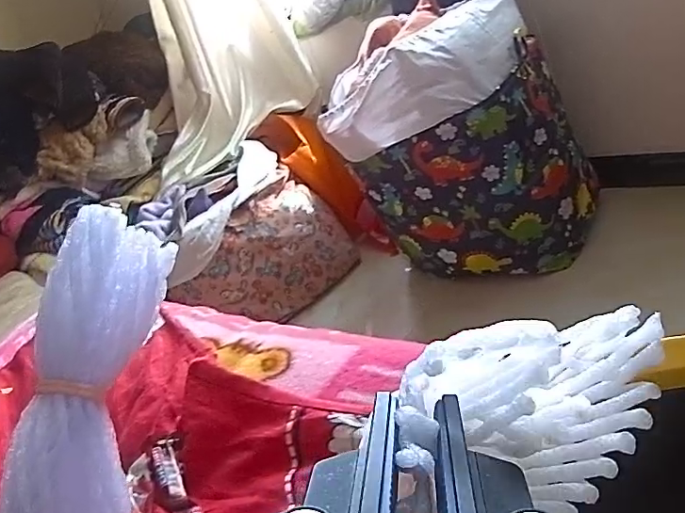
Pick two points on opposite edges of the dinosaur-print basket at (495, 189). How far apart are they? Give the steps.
Physical size ≈ 49.5 cm
Opposite edges: (408, 256), (569, 129)
Apparent size = √((569 − 408)² + (256 − 129)²) = 205 px
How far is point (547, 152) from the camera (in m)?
1.212
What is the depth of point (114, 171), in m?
1.654
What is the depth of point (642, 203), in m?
1.395
